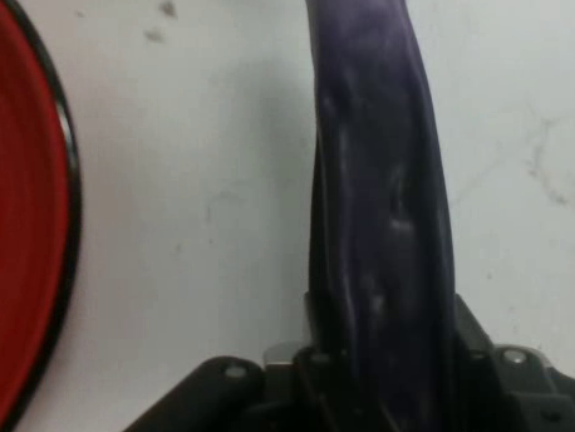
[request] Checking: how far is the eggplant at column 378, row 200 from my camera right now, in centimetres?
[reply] Roughly 15.7 cm.
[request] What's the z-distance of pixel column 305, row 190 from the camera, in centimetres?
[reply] 25.6 cm.
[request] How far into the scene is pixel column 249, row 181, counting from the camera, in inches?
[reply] About 10.2 in from the camera.
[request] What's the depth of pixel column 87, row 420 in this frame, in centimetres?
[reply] 24.9 cm from the camera.
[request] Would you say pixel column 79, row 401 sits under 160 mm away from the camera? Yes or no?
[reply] No
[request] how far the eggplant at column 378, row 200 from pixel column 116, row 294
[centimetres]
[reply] ~12.7 cm
